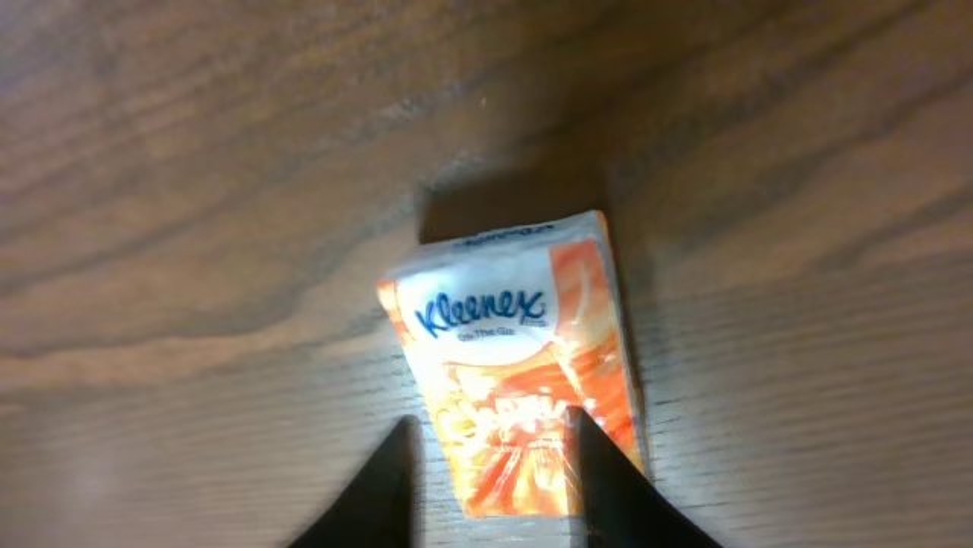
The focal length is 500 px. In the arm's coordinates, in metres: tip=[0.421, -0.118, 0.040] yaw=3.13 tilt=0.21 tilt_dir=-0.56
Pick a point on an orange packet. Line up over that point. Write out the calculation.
Orange packet: pixel (497, 299)
Going straight down, the gripper lands at: (498, 391)
Gap right in the image ~ 0.000 m
Gap up in the image ~ 0.023 m
Image right, in the arm's axes = (cos(yaw), sin(yaw)) = (cos(3.13), sin(3.13)) = (-1.000, 0.012)
Image up, in the arm's axes = (-sin(yaw), cos(yaw)) = (-0.012, -1.000)
Move = gap right * image right + gap up * image up = 0.000 * (-1.000, 0.012) + 0.023 * (-0.012, -1.000) = (0.000, -0.023) m
Goal = tip + move = (0.421, -0.118) + (0.000, -0.023) = (0.421, -0.141) m
Length of the move = sqrt(0.000**2 + (-0.023)**2) = 0.023 m
Lined up to begin with (within 0.02 m)? 0.023 >= 0.02, so no
